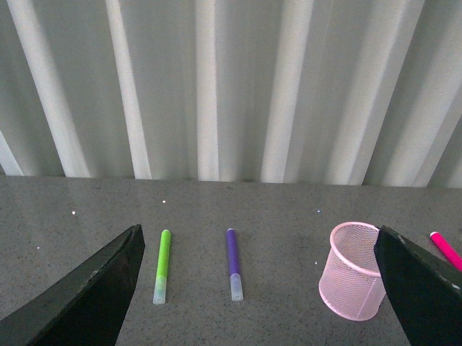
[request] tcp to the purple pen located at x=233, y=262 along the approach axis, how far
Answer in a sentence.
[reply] The axial distance from the jaws to the purple pen located at x=233, y=262 is 0.238 m.
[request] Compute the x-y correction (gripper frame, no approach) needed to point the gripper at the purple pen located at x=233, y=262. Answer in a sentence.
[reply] Aligning the claw with the purple pen located at x=233, y=262 in the tool frame takes 0.005 m left and 0.264 m down.
